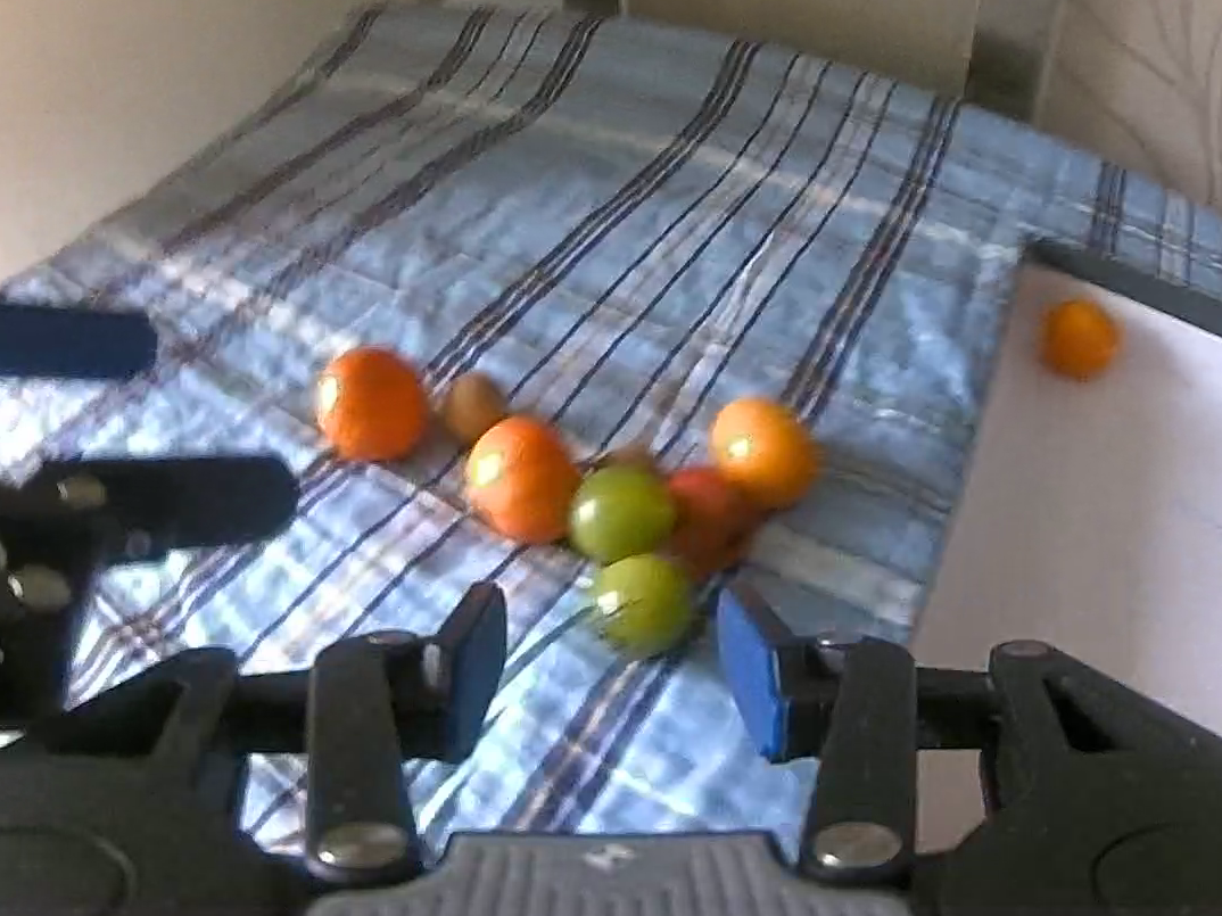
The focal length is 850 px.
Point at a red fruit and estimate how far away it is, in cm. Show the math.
Pixel: (715, 520)
Edges: (667, 481), (741, 559)
Size in the image = sqrt((741 - 667)^2 + (559 - 481)^2) = 108 px
Actual size: about 3.3 cm
Depth = focal length * actual size / size in the image = 850 * 3.3 / 108 = 26.0 cm
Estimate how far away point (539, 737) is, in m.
0.20
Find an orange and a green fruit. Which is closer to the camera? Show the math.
Orange: at (368, 397), depth: about 27.3 cm
Green fruit: at (620, 514), depth: about 23.2 cm
Compare the depths: 23.2 < 27.3
Answer: green fruit
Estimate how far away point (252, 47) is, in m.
0.58
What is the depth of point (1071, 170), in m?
0.42
